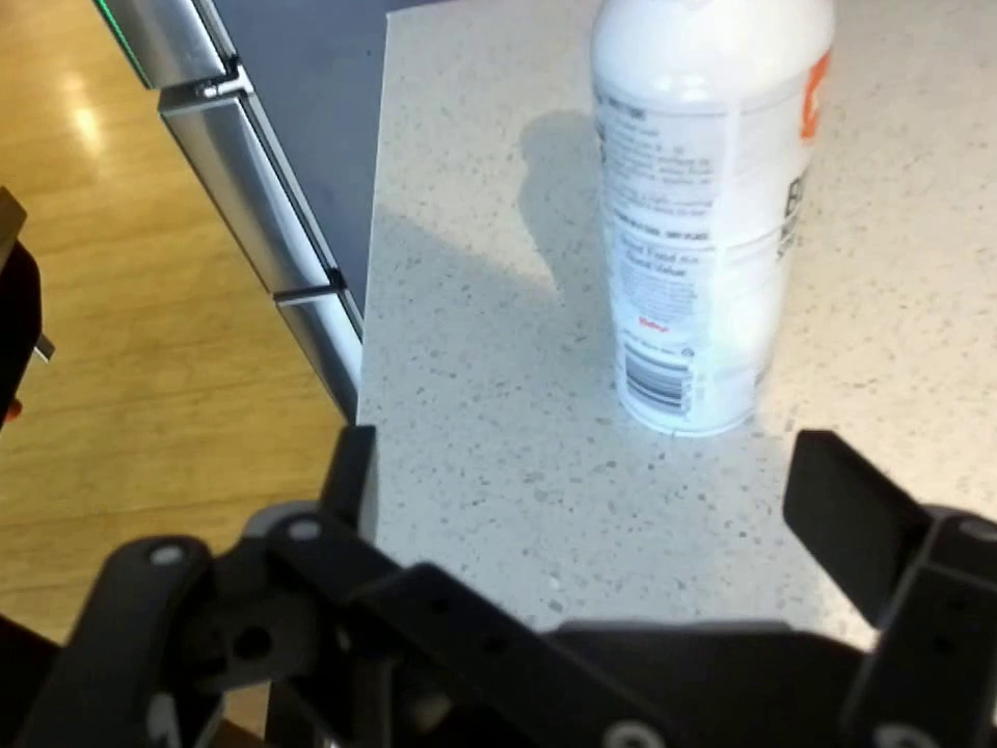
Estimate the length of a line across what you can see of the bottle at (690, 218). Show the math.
Actual size ≈ 5.2 cm
Edges: (602, 218), (796, 218)
Size in the image = 796 - 602 = 194 px
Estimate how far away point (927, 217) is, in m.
0.321
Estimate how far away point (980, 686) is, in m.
0.078
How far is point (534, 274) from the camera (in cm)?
35.0
